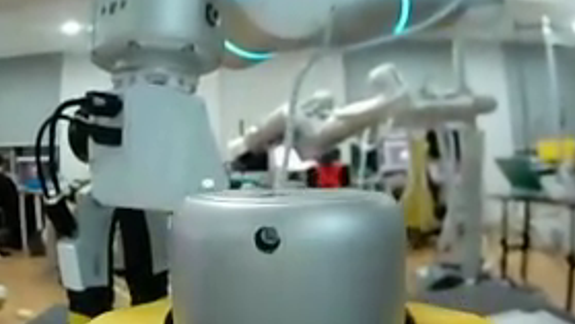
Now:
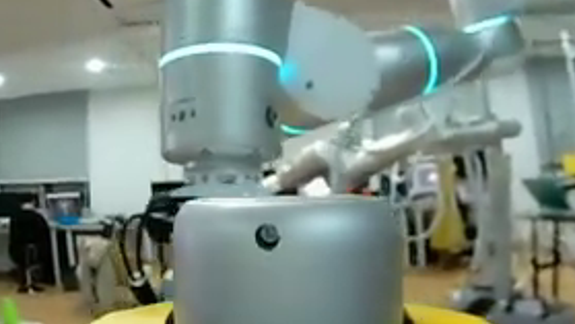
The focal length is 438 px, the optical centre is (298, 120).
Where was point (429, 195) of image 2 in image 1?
[400, 172]
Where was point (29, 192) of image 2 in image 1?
[0, 156]
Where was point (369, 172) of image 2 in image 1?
[338, 137]
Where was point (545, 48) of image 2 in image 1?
[525, 32]
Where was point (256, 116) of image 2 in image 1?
[195, 12]
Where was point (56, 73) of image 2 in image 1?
[31, 34]
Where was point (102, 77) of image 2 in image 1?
[76, 39]
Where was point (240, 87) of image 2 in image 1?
out of view
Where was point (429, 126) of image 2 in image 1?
[402, 93]
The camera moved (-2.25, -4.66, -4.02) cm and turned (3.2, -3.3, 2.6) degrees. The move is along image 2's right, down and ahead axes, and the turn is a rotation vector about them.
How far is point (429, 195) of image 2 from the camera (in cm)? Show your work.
Same point in image 1: (400, 172)
Lens distortion: small
With the camera's turn undone = (400, 172) rotated by (-3.2, 3.3, -2.6) degrees = (431, 193)
Disparity in x = 431 − 429 = 2 px, too small to triangulate
Depth ≈ 469.0 cm
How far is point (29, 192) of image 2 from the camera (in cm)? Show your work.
Same point in image 1: (0, 156)
Lens distortion: too large to triangulate
Depth ≈ 444.8 cm
